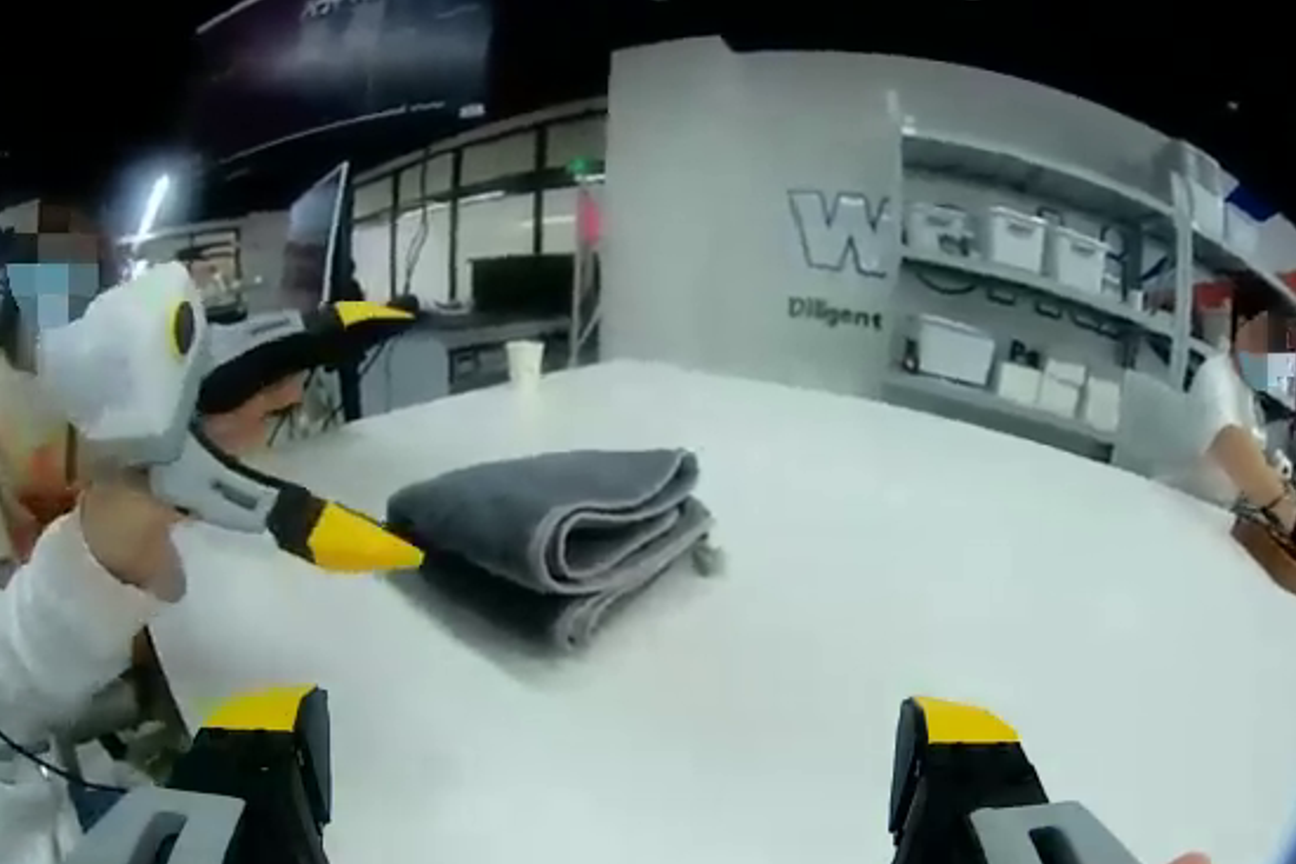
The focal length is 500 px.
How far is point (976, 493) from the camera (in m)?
0.511
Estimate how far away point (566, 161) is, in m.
3.339
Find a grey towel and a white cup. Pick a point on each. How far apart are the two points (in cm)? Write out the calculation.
Grey towel: at (557, 535), depth ≈ 25.3 cm
White cup: at (526, 356), depth ≈ 88.5 cm
Offset in the image plane ≈ 26.9 cm
Depth offset = 88.5 − 25.3 = 63.2 cm
Straight-line distance = √(offset in the image plane² + depth offset²) = √(26.9² + 63.2²) = 68.7 cm
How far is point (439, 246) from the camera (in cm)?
425.3
